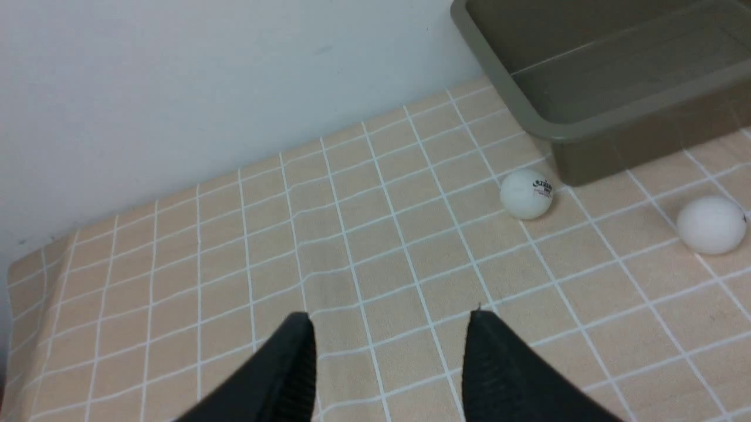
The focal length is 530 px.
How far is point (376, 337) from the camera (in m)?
0.396
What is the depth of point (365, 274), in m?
0.436
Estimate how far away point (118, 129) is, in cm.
52.4
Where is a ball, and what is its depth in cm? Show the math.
Location: (710, 223)
Opposite edges: (711, 196), (711, 254)
Size in the image = 254 - 196 = 58 px
Real size ≈ 3.9 cm
Distance = focal length * real size / size in the image = 530 * 3.9 / 58 = 35.6 cm
